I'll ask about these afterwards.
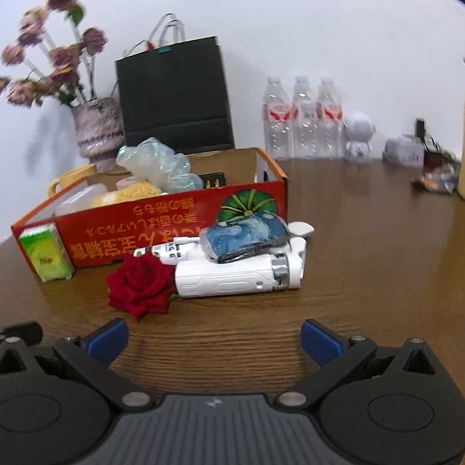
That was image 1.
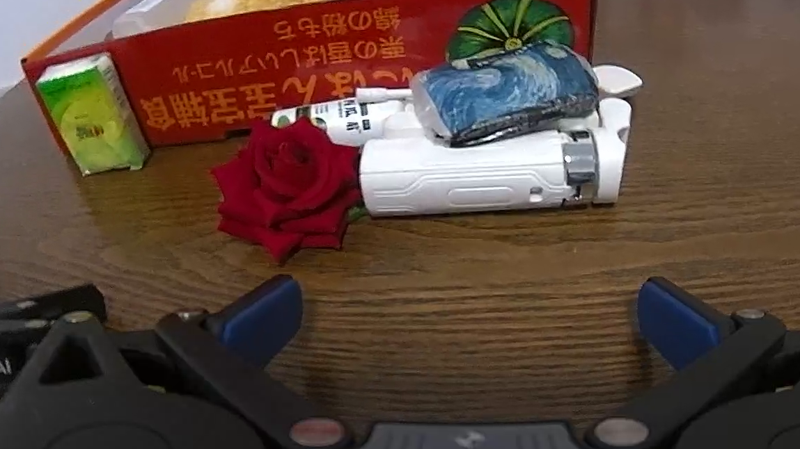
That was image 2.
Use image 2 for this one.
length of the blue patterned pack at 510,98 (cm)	7.2
